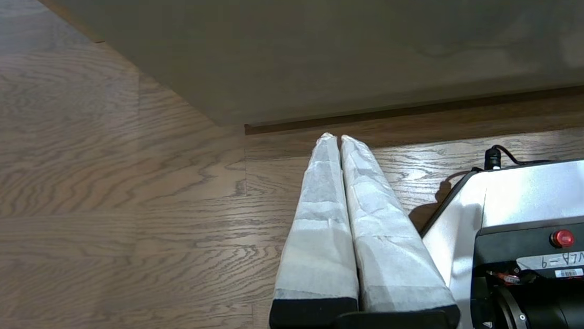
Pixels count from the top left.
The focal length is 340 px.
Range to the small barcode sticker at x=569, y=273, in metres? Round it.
0.52 metres.
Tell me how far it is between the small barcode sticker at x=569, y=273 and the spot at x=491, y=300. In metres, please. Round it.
0.13 metres.
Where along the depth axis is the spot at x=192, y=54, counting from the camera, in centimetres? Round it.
51 centimetres.
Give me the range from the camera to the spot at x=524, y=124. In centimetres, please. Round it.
82 centimetres.
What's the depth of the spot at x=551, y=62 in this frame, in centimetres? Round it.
61 centimetres.
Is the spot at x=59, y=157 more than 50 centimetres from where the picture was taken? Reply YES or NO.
YES.
